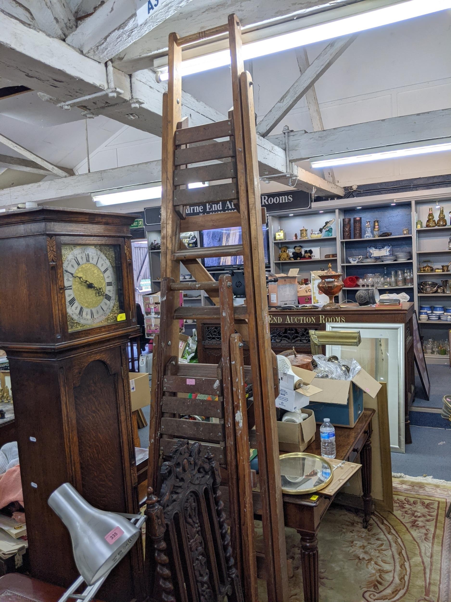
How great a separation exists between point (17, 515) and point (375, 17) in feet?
9.83

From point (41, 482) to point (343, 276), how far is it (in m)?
7.06

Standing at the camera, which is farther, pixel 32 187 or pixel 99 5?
pixel 32 187

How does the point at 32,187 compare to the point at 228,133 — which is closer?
the point at 228,133

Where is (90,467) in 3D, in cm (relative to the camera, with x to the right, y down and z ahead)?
(-49, 60, 161)

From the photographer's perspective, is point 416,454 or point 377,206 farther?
point 377,206

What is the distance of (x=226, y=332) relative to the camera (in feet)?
5.45

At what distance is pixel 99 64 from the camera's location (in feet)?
8.06

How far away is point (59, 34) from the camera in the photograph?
225 cm

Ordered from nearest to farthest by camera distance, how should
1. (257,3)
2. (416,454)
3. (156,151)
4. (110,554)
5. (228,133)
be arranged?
(110,554) < (228,133) < (257,3) < (416,454) < (156,151)

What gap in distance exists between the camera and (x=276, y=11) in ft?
6.95

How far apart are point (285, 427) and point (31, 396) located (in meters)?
1.24

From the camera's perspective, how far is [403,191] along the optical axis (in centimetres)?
707

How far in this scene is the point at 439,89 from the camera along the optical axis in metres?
6.25

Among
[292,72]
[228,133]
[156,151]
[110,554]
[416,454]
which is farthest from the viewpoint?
[156,151]

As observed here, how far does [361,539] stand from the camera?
8.73ft

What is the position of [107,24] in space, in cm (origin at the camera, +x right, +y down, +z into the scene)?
(-60, -140, 227)

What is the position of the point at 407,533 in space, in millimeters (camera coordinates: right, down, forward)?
(1100, 1408, 2699)

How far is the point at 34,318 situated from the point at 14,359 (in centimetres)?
19

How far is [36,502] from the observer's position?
1552 mm

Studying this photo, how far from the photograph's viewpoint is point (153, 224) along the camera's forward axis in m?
8.74

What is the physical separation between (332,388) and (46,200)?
6523 mm

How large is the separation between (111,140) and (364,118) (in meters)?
4.68
